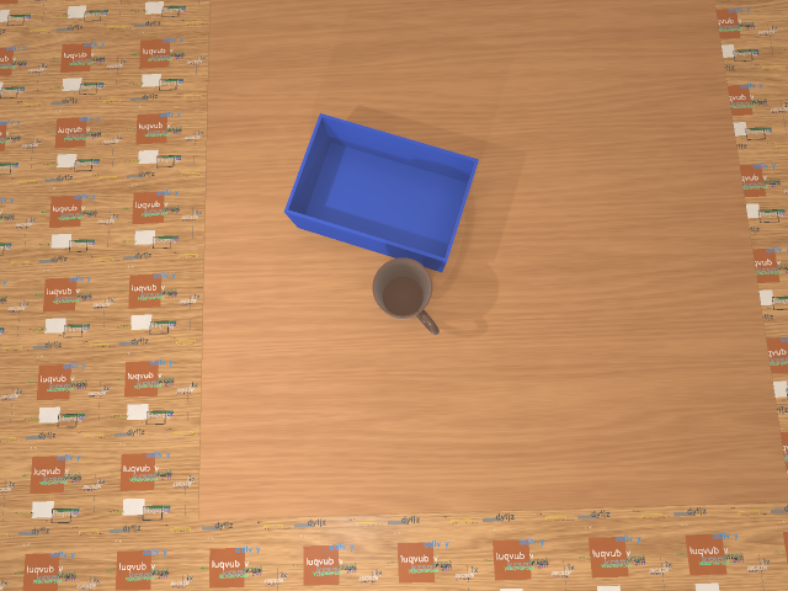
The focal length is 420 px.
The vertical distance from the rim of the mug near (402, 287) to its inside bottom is 9.9 centimetres.
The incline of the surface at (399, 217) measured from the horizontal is 0°.
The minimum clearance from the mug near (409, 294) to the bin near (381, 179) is 1.6 centimetres.
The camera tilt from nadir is 8°.
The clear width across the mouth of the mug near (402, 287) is 7.6 centimetres.
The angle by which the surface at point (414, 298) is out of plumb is 89°.
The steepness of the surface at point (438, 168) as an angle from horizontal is 89°.
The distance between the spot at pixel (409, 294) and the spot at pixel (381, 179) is 19.7 centimetres.
